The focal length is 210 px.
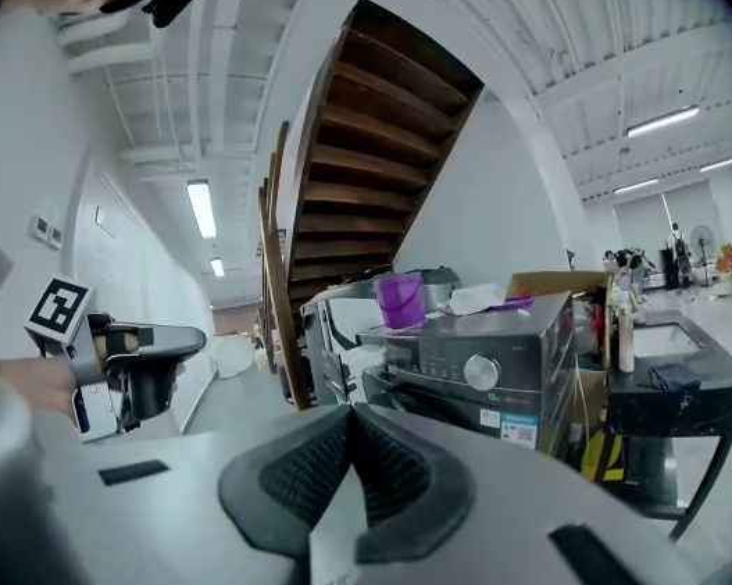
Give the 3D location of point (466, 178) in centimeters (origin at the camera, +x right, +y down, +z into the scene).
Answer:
(85.8, -98.2, 159.6)

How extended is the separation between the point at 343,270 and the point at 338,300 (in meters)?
1.25

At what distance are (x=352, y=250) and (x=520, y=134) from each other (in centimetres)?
180.5

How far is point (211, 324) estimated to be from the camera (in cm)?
379.2

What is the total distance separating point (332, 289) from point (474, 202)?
1394 millimetres

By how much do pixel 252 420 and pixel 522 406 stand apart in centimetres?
246.2

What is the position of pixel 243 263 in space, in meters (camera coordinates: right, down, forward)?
(-2.639, -0.654, 4.120)

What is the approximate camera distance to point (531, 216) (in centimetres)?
128.0

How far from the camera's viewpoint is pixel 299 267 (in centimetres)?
201.4

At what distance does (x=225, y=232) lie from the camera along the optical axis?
296.1cm

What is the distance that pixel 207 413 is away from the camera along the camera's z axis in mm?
2014

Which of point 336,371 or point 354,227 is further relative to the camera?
point 354,227

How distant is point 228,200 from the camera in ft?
7.30

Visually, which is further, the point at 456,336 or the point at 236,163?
the point at 236,163

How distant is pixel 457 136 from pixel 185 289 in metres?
4.09

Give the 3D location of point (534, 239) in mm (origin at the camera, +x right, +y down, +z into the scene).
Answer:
(1235, -399, 1296)

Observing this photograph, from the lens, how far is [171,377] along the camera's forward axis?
17.2 cm

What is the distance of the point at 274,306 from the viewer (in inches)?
73.34

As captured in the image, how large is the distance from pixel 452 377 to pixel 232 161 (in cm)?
249.0

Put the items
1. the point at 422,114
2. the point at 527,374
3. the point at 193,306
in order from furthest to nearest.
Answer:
1. the point at 193,306
2. the point at 422,114
3. the point at 527,374

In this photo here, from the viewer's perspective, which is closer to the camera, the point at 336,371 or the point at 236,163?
the point at 336,371

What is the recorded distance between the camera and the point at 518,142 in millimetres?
1215

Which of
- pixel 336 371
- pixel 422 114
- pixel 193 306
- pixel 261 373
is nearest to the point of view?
pixel 336 371
